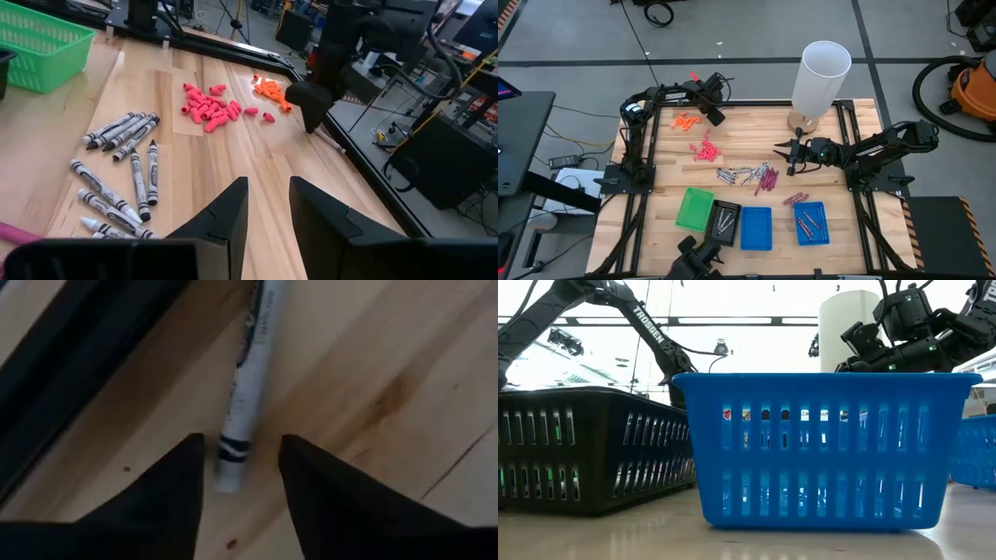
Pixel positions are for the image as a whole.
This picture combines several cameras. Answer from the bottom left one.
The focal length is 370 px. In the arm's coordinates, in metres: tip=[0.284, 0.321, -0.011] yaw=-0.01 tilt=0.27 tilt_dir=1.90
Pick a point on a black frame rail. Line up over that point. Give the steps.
Black frame rail: at (110, 329)
Going straight down, the gripper lands at: (247, 453)
Gap right in the image ≈ -0.029 m
Gap up in the image ≈ 0.035 m
Image right, in the arm's axes = (cos(yaw), sin(yaw)) = (cos(-0.01), sin(-0.01)) = (1.000, -0.010)
Image up, in the arm's axes = (-sin(yaw), cos(yaw)) = (0.010, 1.000)
Move = gap right × image right + gap up × image up = -0.029 × (1.000, -0.010) + 0.035 × (0.010, 1.000) = (-0.029, 0.035) m
Target = tip + move = (0.284, 0.321) + (-0.029, 0.035) = (0.255, 0.356) m
Length of the move = √((-0.029)² + 0.035²) = 0.045 m
Lined up to begin with (within 0.02 m)? 0.045 ≥ 0.02, so no
